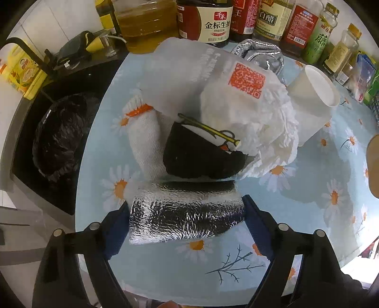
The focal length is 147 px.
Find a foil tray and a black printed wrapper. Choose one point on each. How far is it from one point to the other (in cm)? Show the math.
Foil tray: at (258, 53), depth: about 11.7 cm
Black printed wrapper: at (201, 154), depth: about 11.3 cm
Difference across the image: about 13.0 cm
Depth difference = 11.7 - 11.3 = 0.4 cm
Total distance = sqrt(difference across the image^2 + depth difference^2) = sqrt(13.0^2 + 0.4^2) = 13.0 cm
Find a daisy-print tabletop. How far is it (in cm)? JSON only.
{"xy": [308, 213], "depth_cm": 13.8}
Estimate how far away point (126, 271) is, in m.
0.129
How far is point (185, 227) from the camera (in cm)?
9.3
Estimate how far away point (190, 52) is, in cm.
6.8
